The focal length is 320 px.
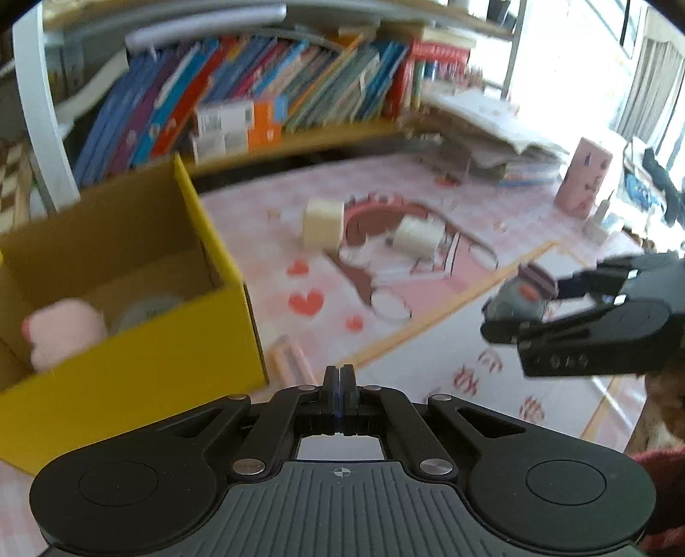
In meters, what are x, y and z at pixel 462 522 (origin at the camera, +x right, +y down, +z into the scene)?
(0.021, 0.039, 0.043)

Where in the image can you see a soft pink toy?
(64,330)

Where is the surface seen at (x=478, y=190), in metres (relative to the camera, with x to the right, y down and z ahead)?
(0.236, -0.184, 0.506)

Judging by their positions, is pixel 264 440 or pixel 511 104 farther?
pixel 511 104

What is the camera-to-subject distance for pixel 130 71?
0.975 feet

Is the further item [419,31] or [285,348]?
[419,31]

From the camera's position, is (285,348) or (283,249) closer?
(285,348)

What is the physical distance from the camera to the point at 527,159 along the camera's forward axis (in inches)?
20.06

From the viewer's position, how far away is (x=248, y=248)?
0.351 m

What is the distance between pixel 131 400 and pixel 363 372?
17.8cm

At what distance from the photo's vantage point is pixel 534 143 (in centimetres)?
43.9

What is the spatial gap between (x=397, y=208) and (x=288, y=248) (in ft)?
0.565

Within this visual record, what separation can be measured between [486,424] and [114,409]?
7.86 inches

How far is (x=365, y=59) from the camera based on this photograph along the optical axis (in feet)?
1.593

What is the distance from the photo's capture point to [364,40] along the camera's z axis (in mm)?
463

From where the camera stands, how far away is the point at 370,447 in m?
0.215

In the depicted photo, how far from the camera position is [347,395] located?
0.108 metres

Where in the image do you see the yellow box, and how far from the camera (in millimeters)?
(141,342), 138 millimeters

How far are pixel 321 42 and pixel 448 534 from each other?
24.13 inches
